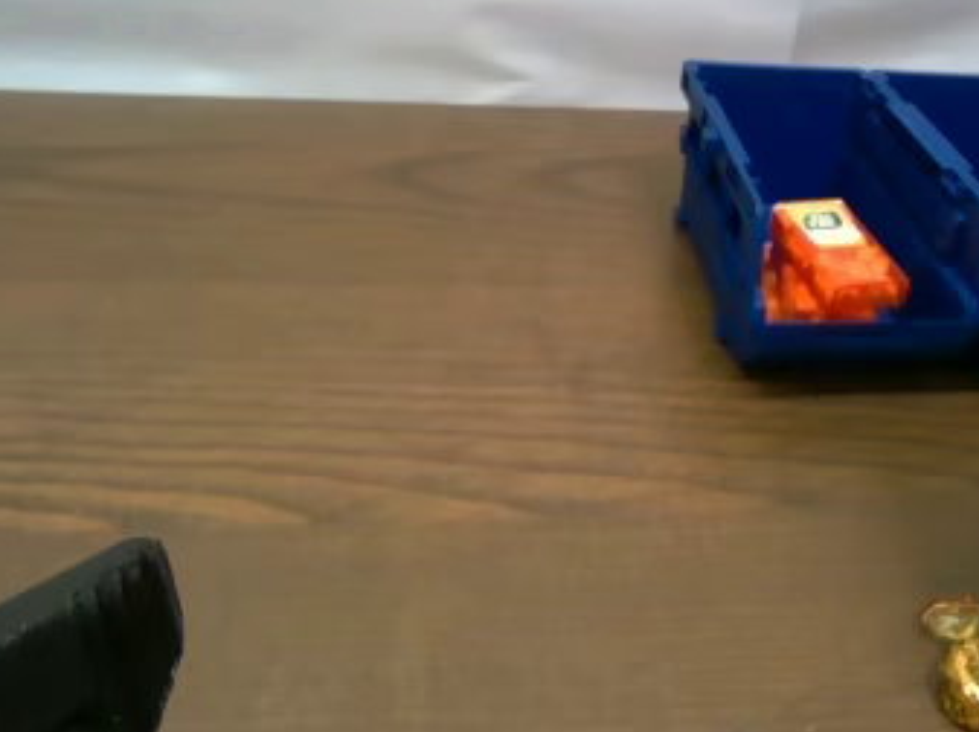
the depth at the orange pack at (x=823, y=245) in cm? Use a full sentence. From the viewpoint of this photo, the orange pack at (x=823, y=245) is 40.3 cm away.
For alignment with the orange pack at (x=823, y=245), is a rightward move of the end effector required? Yes
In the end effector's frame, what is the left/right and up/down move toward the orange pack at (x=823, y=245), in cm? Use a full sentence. In the tool frame, pointing the fingers straight at the orange pack at (x=823, y=245) calls for a shift of 7.1 cm right and 10.1 cm down.
